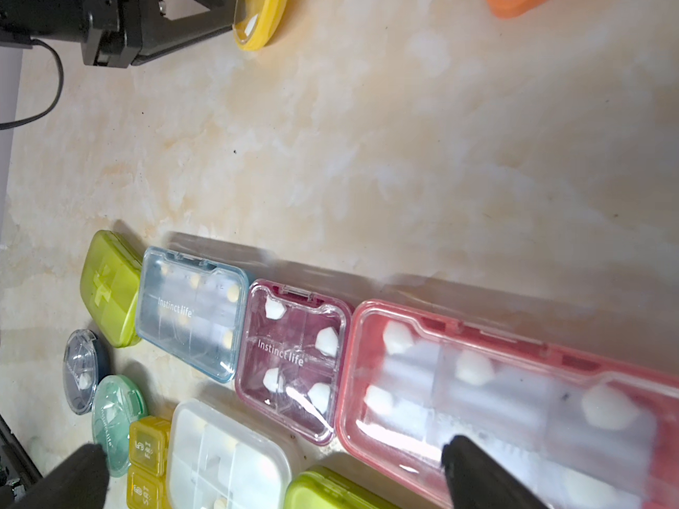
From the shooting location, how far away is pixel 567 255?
6.10 inches

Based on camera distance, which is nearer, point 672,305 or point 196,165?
point 672,305

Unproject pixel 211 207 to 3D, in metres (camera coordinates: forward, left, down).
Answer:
(0.257, 0.099, -0.034)

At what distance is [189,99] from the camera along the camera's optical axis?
0.282 m

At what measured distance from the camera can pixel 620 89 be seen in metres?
0.153

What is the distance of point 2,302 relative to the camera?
48.6 cm

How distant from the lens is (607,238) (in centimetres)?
15.0

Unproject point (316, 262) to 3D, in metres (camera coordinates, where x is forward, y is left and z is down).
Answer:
(0.209, 0.015, 0.004)

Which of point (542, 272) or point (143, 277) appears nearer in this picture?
point (542, 272)

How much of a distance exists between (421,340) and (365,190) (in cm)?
8.0

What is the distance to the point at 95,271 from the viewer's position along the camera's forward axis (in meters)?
0.291

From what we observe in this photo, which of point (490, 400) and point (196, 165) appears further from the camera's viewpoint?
point (196, 165)

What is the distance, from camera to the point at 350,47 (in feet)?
0.694

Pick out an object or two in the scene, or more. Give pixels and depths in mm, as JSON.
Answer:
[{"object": "yellow round pillbox", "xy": [264, 8], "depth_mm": 223}]

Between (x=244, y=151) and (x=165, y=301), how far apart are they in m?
0.117

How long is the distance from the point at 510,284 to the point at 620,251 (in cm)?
3.6

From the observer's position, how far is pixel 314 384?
0.181 m

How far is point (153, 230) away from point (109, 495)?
0.236 metres
